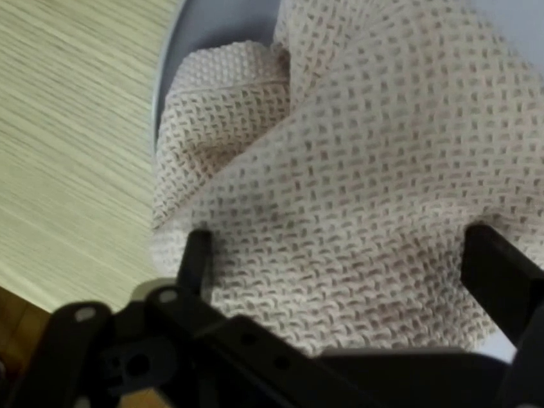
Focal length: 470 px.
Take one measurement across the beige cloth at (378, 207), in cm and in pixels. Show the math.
Physical span ≈ 13.8 cm
Edge pixels: (243, 43), (484, 336)
Span in the image = √((484 − 243)² + (336 − 43)²) = 379 px
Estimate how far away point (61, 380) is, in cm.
8.6
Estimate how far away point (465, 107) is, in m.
0.14
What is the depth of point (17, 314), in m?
1.28
